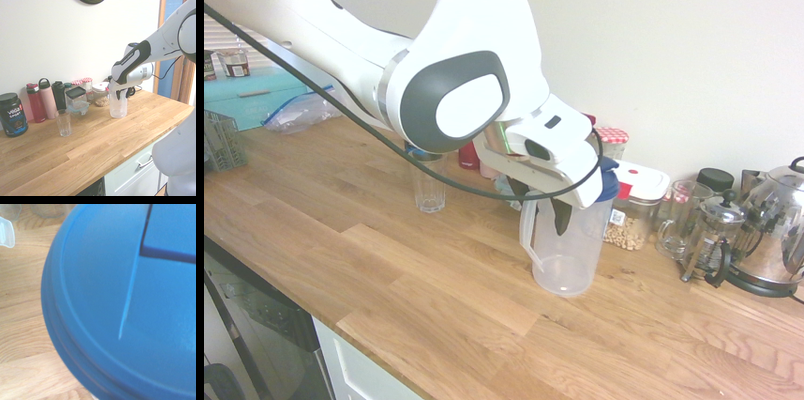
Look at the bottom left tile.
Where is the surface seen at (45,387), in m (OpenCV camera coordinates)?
(-0.060, 0.098, 0.290)

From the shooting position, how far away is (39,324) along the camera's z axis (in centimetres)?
32.3

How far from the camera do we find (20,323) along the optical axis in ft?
1.062

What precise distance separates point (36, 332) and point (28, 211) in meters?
0.210

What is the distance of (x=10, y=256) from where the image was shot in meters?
0.370

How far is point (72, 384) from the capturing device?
291 mm

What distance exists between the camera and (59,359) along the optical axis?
0.995 feet

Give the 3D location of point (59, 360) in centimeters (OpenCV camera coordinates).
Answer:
(-4.6, 7.2, 30.3)

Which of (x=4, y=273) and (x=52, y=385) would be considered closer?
(x=52, y=385)

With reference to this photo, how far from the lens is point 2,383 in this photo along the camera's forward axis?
0.291 meters

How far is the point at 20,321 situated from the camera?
0.325 metres

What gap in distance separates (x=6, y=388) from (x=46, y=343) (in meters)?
0.067

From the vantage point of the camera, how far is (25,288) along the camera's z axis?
34.6 centimetres

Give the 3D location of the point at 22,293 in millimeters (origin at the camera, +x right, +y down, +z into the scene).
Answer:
(-103, -11, 342)

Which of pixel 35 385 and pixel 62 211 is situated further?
pixel 62 211

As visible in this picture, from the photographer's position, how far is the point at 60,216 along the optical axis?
0.405 meters

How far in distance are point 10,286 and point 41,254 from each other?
0.066 m

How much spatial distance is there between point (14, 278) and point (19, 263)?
2.6 cm

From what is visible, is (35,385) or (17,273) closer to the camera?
(35,385)

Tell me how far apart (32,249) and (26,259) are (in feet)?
0.060

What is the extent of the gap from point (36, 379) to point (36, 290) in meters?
0.119
